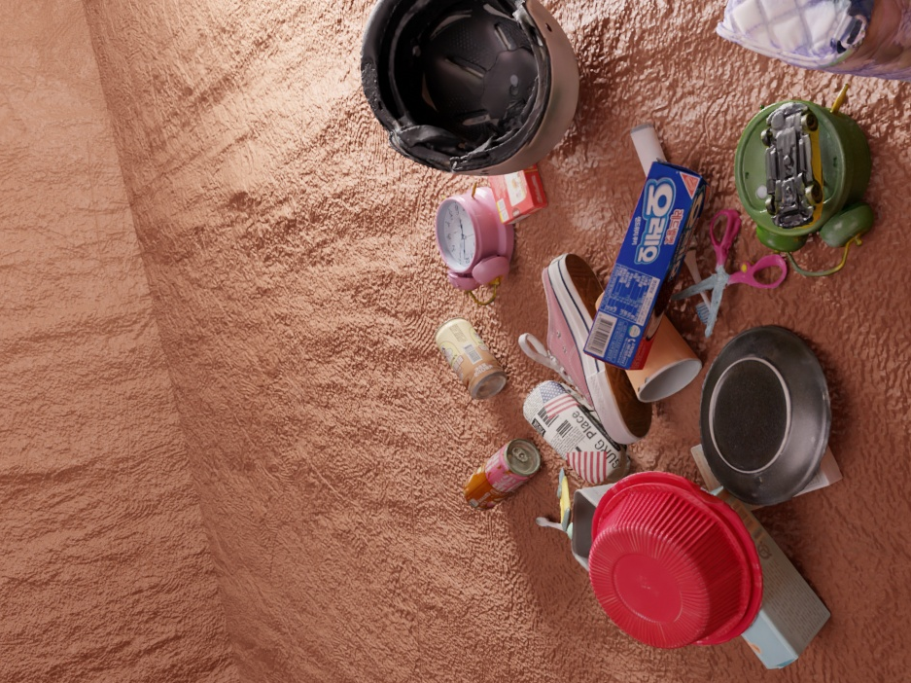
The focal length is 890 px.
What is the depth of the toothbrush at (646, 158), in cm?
93.6
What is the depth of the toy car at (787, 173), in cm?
74.2
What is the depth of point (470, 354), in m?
1.234
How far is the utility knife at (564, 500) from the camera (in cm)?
109.7
